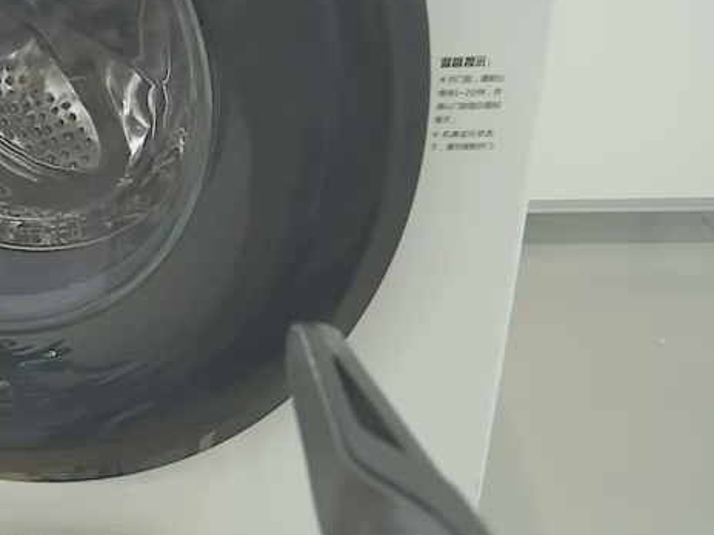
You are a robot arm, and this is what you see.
**Work out how far pixel (14,205) is from the camera's viewpoint.**
Approximately 41.3 centimeters

**Could you estimate how far pixel (485,265) is from the camera?**
Approximately 42.0 centimeters

**How far away does pixel (276,500) sit from the point where this was shot?**
Approximately 50.5 centimeters

**Compute the depth of pixel (440,397) in camera coordinates.**
Approximately 46.4 centimeters

**pixel (57,446) or pixel (425,89) nearer to camera**
Pixel (425,89)

